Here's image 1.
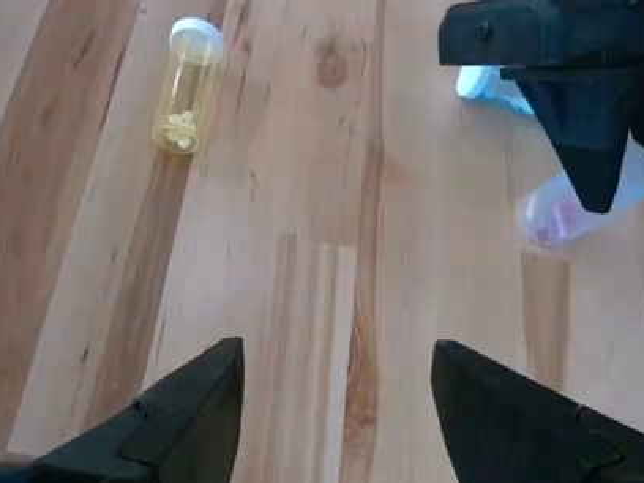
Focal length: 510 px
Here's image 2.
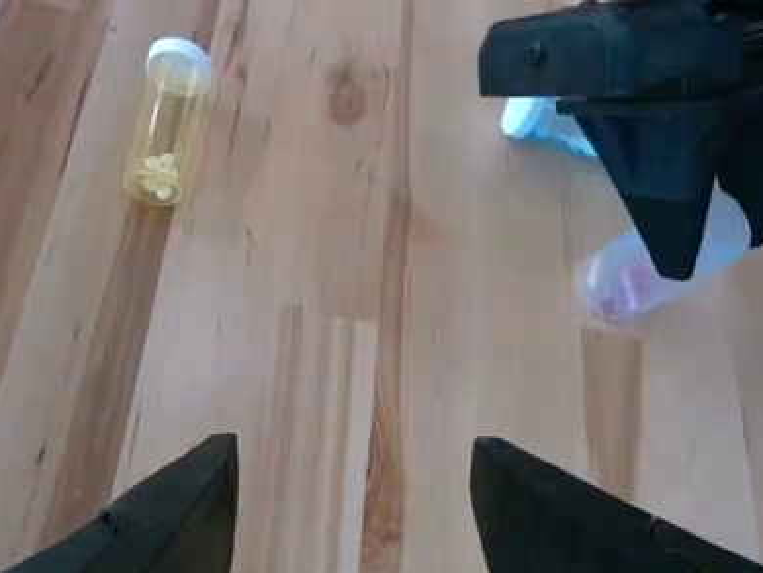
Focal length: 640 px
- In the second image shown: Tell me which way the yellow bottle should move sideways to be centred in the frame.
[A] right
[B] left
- A
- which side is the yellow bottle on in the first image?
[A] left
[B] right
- A
